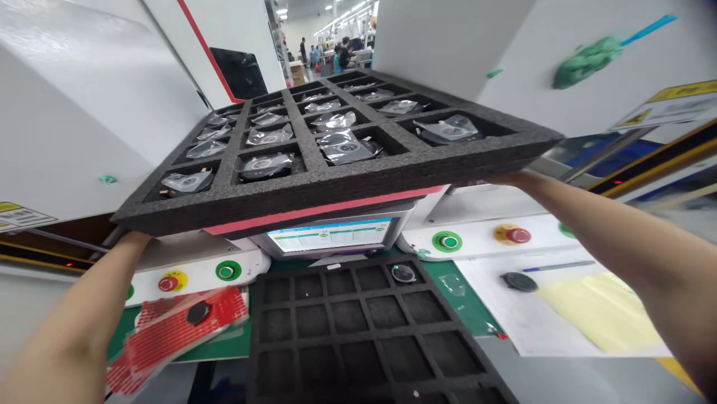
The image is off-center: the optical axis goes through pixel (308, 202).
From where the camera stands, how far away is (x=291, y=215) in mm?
235

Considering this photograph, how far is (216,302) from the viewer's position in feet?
1.26

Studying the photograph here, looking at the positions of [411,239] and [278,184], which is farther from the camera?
[411,239]

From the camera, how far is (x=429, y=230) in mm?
385

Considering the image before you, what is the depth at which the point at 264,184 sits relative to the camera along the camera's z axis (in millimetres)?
123

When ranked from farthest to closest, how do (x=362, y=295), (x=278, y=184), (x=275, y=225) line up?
(x=362, y=295) > (x=275, y=225) > (x=278, y=184)

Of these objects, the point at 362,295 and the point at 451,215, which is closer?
the point at 362,295

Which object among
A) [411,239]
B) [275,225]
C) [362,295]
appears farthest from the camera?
[411,239]

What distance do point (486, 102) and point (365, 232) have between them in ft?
0.89

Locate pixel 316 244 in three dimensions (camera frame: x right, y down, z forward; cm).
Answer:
(1.7, 11.5, 37.3)

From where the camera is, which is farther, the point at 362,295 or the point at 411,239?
the point at 411,239

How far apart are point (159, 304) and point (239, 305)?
0.19 metres

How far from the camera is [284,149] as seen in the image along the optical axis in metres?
0.17

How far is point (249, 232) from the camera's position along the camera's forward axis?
0.853 ft

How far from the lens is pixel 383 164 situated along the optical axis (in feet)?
0.38

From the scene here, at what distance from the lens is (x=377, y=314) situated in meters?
0.33

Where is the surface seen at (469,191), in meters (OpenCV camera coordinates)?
(0.376, -0.033, 0.420)

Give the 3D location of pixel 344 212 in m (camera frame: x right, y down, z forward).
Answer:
(0.052, 0.019, 0.260)

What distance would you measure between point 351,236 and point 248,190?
27.9 centimetres

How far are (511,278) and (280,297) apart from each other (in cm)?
46.8

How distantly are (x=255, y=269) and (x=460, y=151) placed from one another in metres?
0.44

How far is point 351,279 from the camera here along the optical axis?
37.6cm

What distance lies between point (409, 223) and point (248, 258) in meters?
0.37
